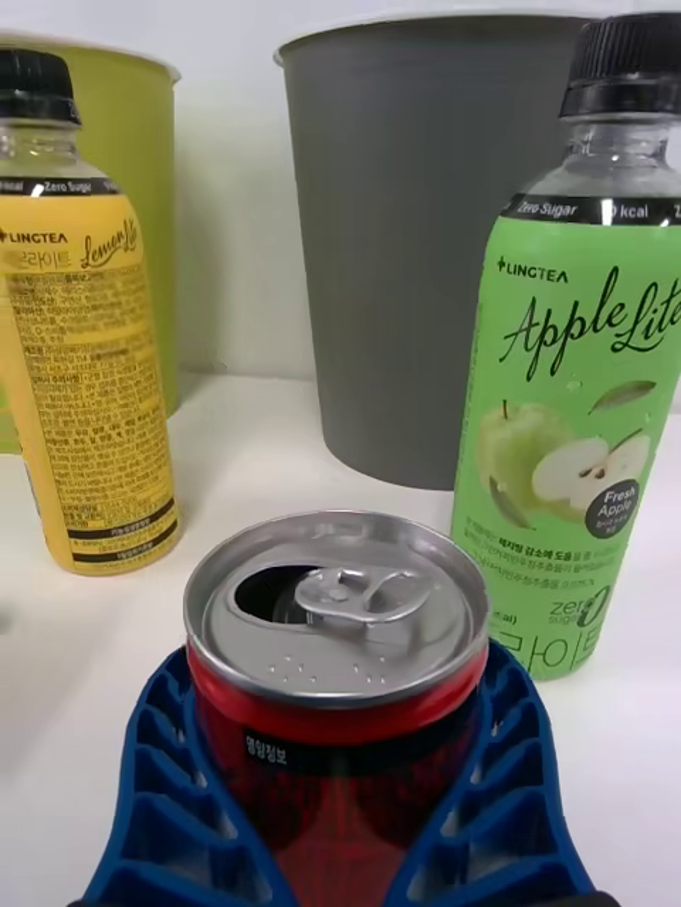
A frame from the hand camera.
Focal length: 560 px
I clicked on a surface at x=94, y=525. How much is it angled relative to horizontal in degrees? 89
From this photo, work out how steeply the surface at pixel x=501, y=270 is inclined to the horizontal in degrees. 86
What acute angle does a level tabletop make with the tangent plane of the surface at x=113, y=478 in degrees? 90
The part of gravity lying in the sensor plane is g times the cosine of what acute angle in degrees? 27
